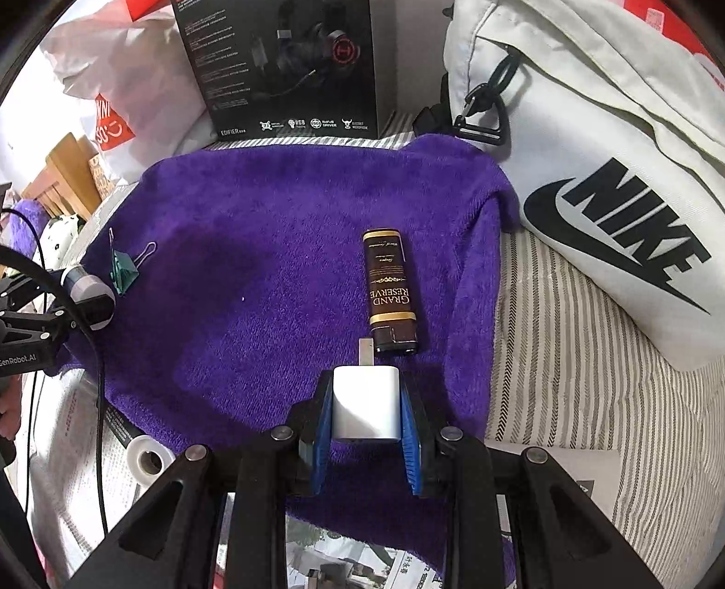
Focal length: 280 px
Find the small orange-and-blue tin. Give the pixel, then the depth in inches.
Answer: I can't tell, because I don't see any small orange-and-blue tin.
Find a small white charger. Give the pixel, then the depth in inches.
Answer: (366, 404), 4.0 inches
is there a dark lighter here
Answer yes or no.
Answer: Yes.
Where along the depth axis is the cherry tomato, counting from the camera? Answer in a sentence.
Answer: The camera can't see the cherry tomato from here.
